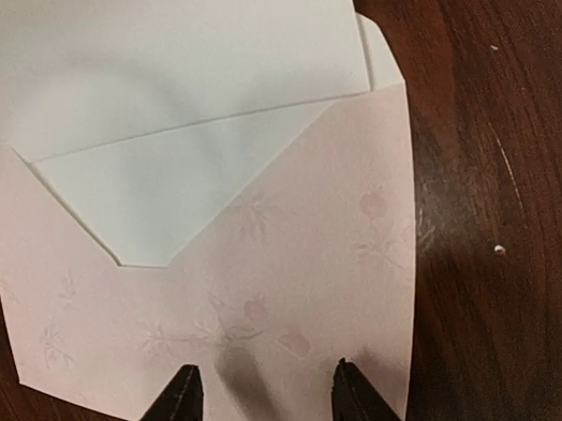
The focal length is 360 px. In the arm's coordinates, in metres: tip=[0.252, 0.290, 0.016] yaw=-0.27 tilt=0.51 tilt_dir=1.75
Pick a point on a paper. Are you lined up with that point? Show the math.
Paper: pixel (88, 40)
Spot straight below the gripper: (272, 373)
Offset right in the picture ~ -0.065 m
Offset up in the picture ~ 0.111 m
Picture right, in the arm's axes = (cos(yaw), sin(yaw)) = (cos(-0.27), sin(-0.27)) = (0.964, -0.267)
Picture up, in the arm's axes = (-sin(yaw), cos(yaw)) = (0.267, 0.964)
Move = offset right * picture right + offset up * picture up = -0.065 * (0.964, -0.267) + 0.111 * (0.267, 0.964) = (-0.033, 0.124) m
New position = tip + move = (0.252, 0.290) + (-0.033, 0.124) = (0.219, 0.414) m
Length of the move = sqrt((-0.033)**2 + 0.124**2) = 0.128 m
Lined up (within 0.02 m)? 0.128 >= 0.02, so no
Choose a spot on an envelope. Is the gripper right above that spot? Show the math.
Envelope: pixel (293, 282)
Spot straight below the gripper: (272, 373)
Offset right in the picture ~ 0.007 m
Offset up in the picture ~ 0.029 m
Picture right, in the arm's axes = (cos(yaw), sin(yaw)) = (cos(-0.27), sin(-0.27)) = (0.964, -0.267)
Picture up, in the arm's axes = (-sin(yaw), cos(yaw)) = (0.267, 0.964)
Move = offset right * picture right + offset up * picture up = 0.007 * (0.964, -0.267) + 0.029 * (0.267, 0.964) = (0.014, 0.026) m
New position = tip + move = (0.252, 0.290) + (0.014, 0.026) = (0.266, 0.316) m
Length of the move = sqrt(0.014**2 + 0.026**2) = 0.030 m
Lined up (within 0.02 m)? 0.030 >= 0.02, so no
